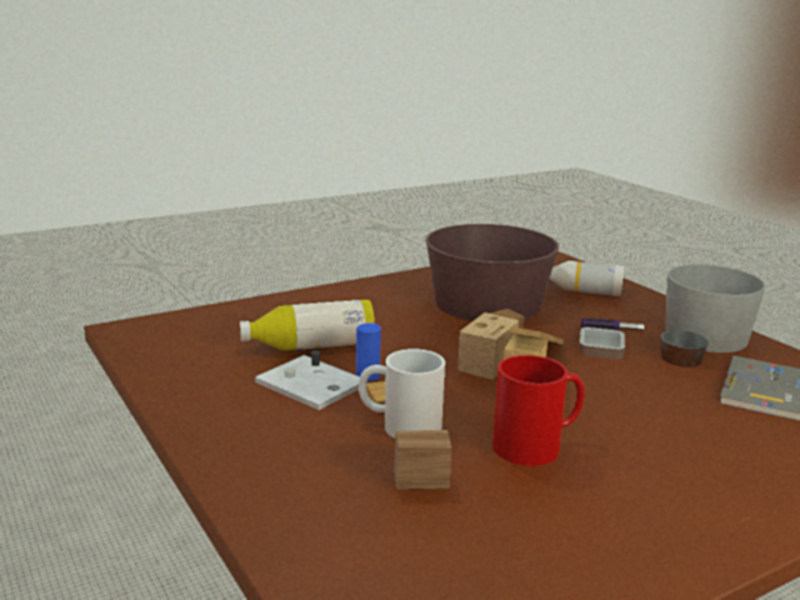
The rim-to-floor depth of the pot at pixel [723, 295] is 9.6 cm.
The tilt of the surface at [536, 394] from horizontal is 90°.
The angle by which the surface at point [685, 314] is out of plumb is 6°.
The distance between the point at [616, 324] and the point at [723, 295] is 18.1 cm.
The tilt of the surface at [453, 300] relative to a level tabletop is 79°.
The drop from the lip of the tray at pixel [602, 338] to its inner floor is 1.1 cm.
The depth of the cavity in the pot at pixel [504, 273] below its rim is 11.5 cm.
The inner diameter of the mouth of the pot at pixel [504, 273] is 22.5 cm.
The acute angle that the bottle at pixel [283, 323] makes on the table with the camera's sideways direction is 15°.
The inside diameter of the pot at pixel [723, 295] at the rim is 14.6 cm.
